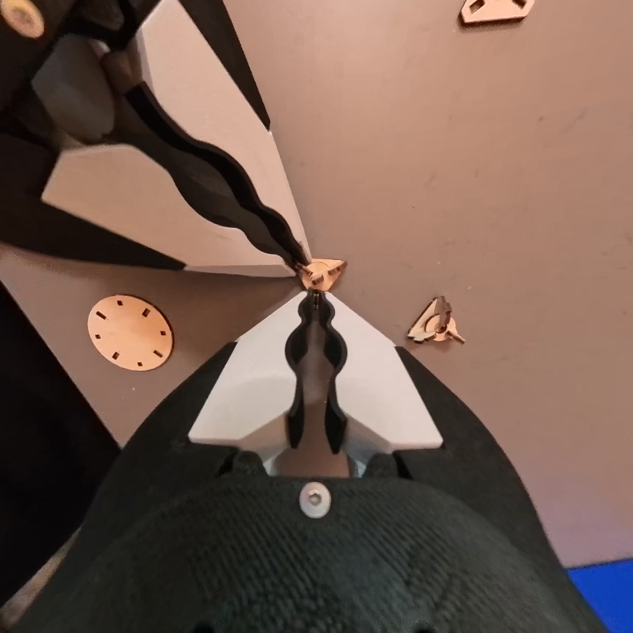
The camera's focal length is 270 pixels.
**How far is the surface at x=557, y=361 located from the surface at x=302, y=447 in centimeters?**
18.8 centimetres.

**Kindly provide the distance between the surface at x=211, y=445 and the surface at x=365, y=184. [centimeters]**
13.8 centimetres.

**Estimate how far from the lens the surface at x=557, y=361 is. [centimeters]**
17.7 centimetres.

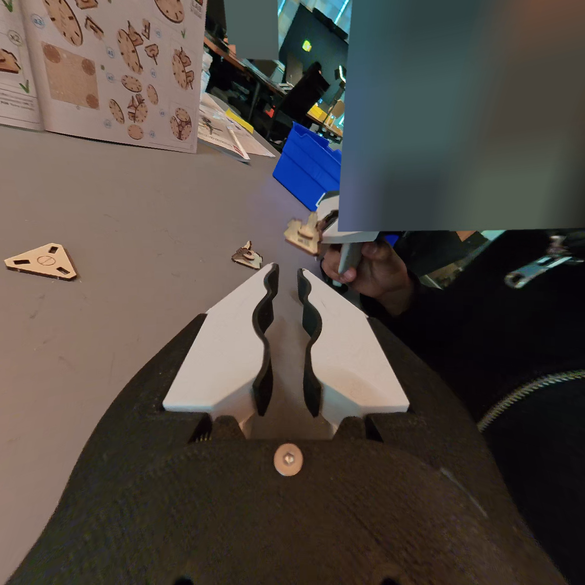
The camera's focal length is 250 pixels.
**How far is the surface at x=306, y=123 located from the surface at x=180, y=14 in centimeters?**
393.7 centimetres.

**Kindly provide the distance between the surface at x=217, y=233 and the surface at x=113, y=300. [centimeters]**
13.6 centimetres.

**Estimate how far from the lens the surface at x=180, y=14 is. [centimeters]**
27.1 centimetres.

